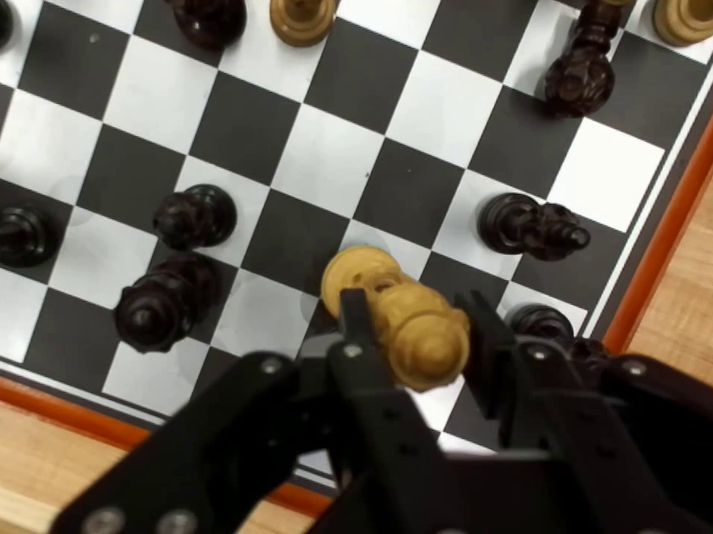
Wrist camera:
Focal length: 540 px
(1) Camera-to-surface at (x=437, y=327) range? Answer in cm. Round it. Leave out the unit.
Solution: 14
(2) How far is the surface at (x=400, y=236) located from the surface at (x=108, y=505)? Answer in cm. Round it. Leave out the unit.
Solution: 19
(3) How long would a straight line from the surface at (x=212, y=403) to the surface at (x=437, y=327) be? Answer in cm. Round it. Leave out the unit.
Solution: 6
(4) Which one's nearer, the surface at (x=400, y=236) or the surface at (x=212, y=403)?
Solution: surface at (x=212, y=403)
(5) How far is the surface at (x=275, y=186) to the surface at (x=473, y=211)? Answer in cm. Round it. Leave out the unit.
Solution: 9
